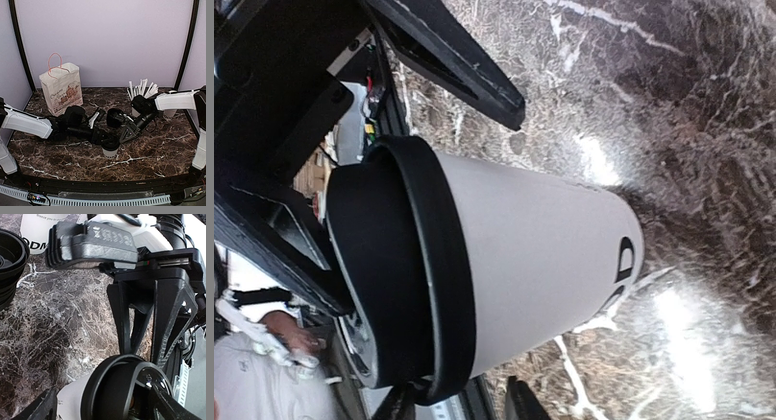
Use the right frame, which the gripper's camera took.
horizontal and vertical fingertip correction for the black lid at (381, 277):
Left: 2cm, up: 5cm
